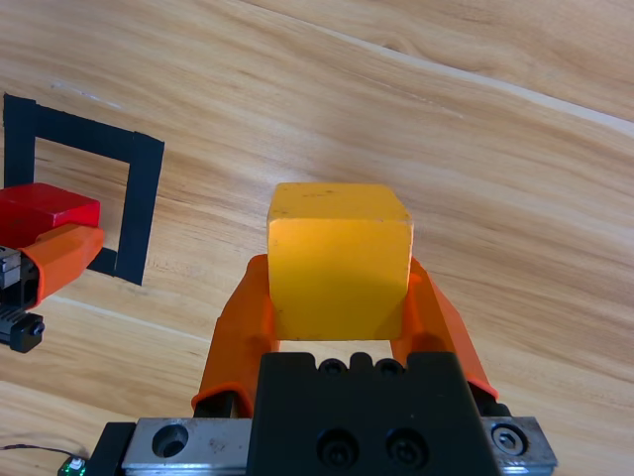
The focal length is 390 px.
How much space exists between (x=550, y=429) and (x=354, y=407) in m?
0.298

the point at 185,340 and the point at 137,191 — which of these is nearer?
the point at 137,191

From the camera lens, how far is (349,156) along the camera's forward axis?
23.5cm

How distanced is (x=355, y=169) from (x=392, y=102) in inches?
1.71

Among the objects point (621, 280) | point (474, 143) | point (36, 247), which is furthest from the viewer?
point (621, 280)

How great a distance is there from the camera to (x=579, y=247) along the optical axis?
0.244m

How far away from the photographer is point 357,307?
0.119m

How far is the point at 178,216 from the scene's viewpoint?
255mm

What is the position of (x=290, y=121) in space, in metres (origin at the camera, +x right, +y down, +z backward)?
(-0.016, -0.074, -0.231)

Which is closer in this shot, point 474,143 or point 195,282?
point 474,143

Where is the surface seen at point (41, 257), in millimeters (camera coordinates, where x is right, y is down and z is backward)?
(-129, 5, -180)

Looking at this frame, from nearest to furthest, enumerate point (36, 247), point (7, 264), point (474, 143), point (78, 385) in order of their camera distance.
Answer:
point (7, 264), point (36, 247), point (474, 143), point (78, 385)

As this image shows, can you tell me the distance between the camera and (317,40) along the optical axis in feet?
0.709

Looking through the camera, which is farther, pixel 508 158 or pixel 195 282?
pixel 195 282

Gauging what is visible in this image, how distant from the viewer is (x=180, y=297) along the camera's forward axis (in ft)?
0.898

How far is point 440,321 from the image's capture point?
10.3 centimetres

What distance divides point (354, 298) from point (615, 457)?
1.032 ft

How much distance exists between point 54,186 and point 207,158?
0.094 metres

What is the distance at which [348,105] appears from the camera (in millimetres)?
226

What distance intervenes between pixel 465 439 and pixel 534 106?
0.216 meters

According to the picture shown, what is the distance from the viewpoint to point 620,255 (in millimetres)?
244

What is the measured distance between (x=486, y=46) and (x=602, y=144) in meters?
0.090

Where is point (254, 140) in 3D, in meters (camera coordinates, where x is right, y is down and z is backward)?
(-0.038, -0.064, -0.236)
